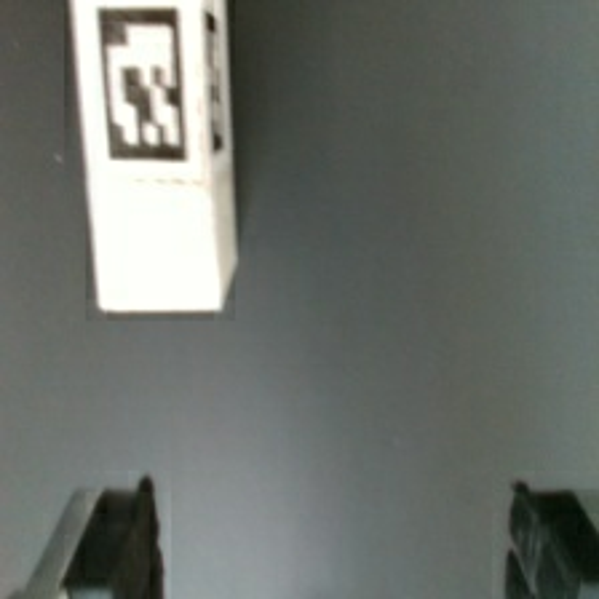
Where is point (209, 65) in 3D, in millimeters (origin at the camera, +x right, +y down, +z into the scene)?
(-24, -33, 108)

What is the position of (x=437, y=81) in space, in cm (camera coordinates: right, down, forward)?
(4.1, -3.7, 13.1)

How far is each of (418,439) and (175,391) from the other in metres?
0.09

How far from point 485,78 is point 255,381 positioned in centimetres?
9.2

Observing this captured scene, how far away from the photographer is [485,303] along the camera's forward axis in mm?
141

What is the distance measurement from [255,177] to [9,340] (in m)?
0.09

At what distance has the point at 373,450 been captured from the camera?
0.491ft

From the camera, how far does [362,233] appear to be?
13.8 centimetres

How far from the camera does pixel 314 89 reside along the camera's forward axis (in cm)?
13.2

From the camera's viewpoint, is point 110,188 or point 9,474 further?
point 9,474

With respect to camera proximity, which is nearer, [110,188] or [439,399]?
[110,188]

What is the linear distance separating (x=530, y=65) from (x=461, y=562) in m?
0.10

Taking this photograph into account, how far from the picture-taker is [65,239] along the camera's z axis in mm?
139

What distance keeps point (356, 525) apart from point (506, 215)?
7.9 cm

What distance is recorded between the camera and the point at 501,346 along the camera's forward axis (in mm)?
143

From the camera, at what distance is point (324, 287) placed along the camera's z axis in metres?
0.14

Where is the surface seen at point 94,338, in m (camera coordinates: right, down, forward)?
(-0.071, 0.008, 0.144)

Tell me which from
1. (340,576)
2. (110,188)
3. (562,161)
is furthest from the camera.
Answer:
(340,576)

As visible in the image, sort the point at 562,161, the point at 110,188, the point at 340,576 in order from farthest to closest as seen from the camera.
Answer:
the point at 340,576, the point at 562,161, the point at 110,188

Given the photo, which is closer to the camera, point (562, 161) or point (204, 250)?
point (204, 250)

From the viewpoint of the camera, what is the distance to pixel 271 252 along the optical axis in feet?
0.46

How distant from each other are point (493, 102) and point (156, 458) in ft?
0.43

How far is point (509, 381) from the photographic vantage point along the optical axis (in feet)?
0.48
